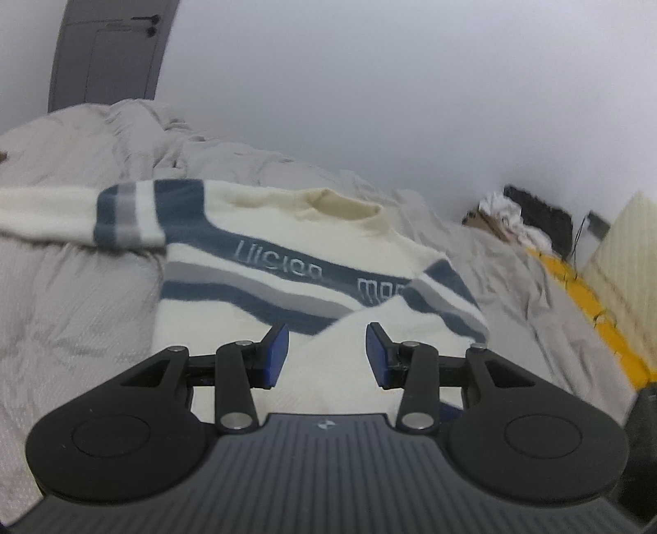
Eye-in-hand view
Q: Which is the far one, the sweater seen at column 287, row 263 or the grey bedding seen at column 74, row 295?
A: sweater
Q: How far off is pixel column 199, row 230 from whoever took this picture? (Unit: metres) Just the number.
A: 0.434
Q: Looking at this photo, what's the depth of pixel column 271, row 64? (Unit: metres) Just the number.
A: 1.083
